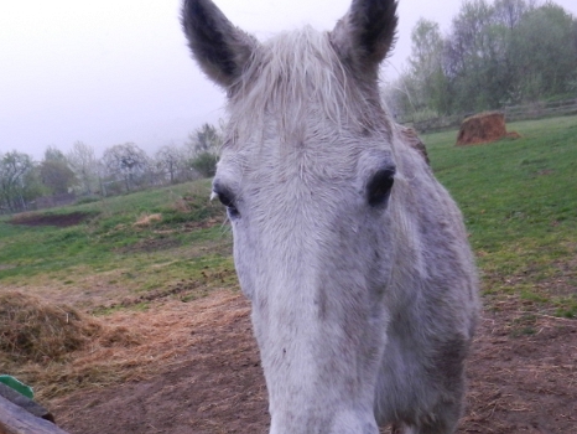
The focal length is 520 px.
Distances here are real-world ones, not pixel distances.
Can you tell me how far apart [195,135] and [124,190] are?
25.5 metres

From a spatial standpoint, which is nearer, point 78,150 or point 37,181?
point 37,181

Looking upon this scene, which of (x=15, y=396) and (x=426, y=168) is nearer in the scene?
(x=15, y=396)

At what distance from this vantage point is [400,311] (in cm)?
250

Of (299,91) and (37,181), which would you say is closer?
(299,91)

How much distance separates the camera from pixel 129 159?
35.7 metres

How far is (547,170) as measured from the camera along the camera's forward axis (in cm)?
1516

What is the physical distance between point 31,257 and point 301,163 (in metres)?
18.6

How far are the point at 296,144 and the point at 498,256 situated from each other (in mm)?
7814

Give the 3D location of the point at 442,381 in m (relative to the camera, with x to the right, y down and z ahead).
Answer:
(0.85, 0.90, 2.73)

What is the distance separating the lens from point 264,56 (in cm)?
220

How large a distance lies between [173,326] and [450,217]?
592cm

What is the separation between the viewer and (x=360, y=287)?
67.5 inches

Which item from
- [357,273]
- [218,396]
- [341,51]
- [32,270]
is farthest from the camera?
[32,270]

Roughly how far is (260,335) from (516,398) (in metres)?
3.64

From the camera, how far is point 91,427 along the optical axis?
18.3 ft

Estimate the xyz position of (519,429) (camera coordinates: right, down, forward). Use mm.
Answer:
(1908, 1753, 4056)

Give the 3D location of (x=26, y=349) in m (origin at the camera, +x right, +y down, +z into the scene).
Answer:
(-3.70, 1.89, 7.62)

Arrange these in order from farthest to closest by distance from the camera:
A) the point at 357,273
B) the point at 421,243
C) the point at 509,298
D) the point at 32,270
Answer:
the point at 32,270, the point at 509,298, the point at 421,243, the point at 357,273

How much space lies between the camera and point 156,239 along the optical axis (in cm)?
1719

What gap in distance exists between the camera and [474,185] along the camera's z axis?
50.2 ft

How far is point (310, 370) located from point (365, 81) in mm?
1268

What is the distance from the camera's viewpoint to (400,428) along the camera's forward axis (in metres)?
3.73
